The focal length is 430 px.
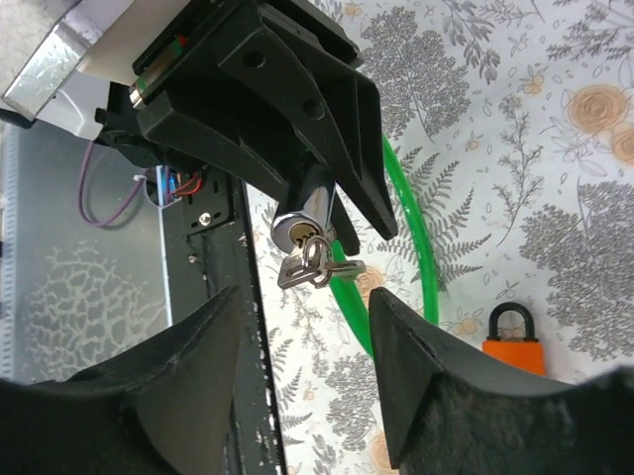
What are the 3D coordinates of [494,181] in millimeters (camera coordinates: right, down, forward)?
(150, -47, 365)

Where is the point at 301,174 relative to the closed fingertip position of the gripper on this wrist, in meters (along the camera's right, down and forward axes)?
(-0.003, -0.047, 0.038)

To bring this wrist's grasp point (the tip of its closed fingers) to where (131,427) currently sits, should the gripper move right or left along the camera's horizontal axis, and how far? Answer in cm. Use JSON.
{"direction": "left", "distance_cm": 2.1}

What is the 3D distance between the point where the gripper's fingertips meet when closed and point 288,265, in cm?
1.3

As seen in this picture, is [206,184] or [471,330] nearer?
[471,330]

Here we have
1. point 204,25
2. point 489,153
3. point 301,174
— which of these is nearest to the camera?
point 204,25

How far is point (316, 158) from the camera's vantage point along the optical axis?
0.194 meters

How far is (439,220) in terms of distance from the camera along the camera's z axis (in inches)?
14.99

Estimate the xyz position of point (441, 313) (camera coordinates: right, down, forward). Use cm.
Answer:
(10.5, 6.5, 36.5)

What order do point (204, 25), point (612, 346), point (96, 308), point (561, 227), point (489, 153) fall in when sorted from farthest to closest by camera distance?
point (96, 308)
point (489, 153)
point (561, 227)
point (612, 346)
point (204, 25)

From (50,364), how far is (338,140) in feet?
2.020

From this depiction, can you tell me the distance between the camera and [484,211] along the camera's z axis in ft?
1.195

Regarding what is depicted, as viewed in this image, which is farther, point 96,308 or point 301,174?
point 96,308

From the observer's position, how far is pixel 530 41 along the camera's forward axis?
0.372m

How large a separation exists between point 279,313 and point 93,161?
1.335 ft

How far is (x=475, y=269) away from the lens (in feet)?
1.178

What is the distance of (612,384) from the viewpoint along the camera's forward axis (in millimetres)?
35

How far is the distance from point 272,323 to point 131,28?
33.5 cm

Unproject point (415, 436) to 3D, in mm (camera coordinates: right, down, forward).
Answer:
(20, 40, 86)

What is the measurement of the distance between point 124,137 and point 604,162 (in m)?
0.415

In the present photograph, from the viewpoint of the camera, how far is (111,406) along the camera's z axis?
0.163 feet

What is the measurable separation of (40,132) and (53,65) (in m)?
0.747

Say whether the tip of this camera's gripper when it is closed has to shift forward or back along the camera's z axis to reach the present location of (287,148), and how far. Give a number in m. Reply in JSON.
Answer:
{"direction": "forward", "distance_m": 0.065}

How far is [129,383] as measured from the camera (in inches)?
2.59

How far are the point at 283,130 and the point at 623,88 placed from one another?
28.4cm

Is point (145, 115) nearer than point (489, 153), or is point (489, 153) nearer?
point (145, 115)

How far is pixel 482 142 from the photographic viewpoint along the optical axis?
375mm
